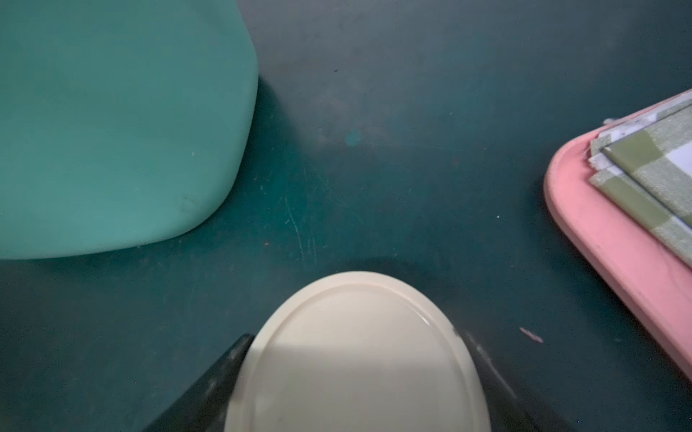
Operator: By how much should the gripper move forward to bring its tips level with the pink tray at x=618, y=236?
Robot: About 1.1 in
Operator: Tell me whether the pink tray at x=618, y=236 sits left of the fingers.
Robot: Nope
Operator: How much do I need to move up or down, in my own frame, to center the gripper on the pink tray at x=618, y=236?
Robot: Up 1.2 in
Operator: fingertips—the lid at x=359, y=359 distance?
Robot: About 0.7 in
